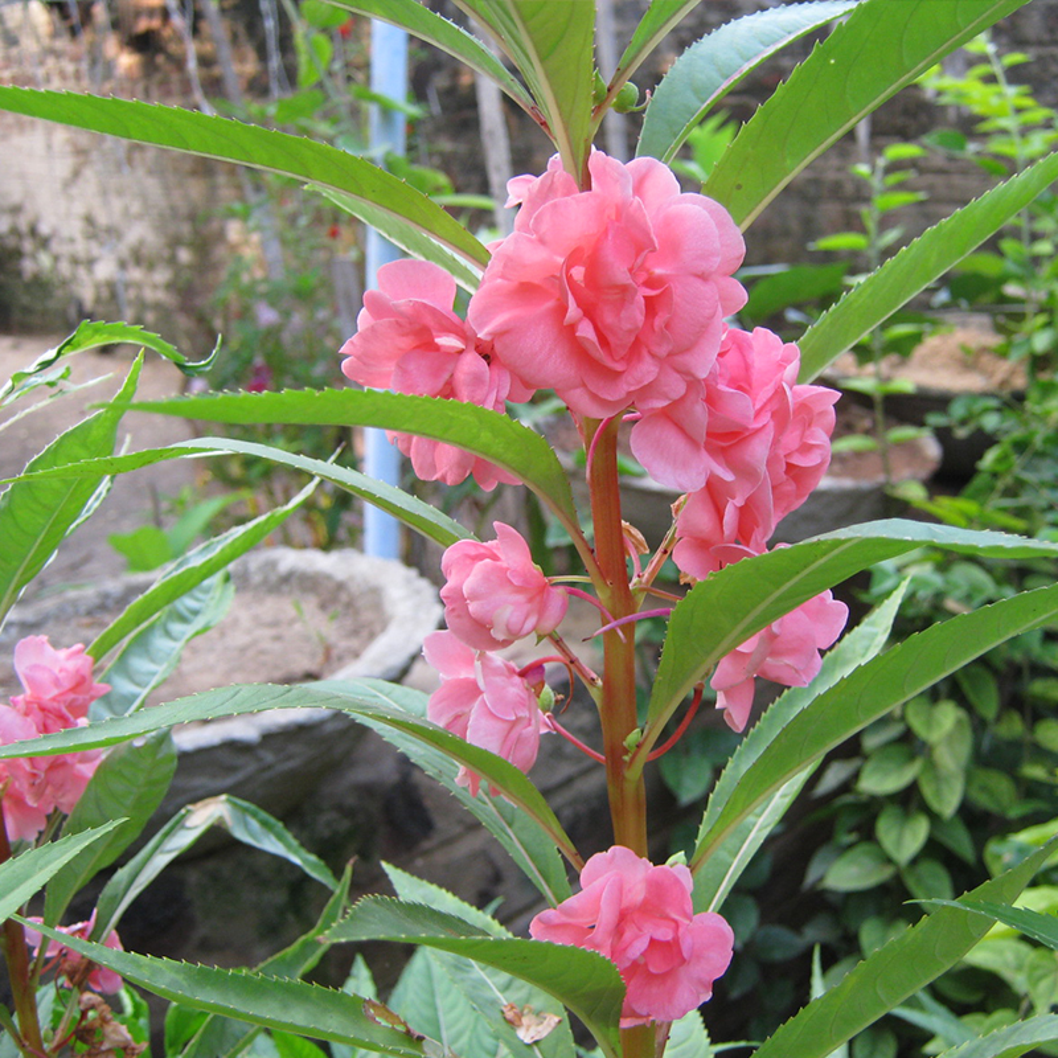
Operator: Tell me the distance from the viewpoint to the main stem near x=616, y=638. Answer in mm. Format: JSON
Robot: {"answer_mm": 290}
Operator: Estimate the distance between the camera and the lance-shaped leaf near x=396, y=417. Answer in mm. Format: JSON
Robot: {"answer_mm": 243}
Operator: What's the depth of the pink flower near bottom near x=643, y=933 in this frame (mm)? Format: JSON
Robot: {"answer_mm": 274}
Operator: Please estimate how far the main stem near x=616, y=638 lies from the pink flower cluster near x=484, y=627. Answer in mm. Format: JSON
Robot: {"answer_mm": 30}
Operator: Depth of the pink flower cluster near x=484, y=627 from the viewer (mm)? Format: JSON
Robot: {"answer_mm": 275}
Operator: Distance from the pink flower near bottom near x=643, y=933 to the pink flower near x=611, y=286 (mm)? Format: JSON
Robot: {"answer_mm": 121}
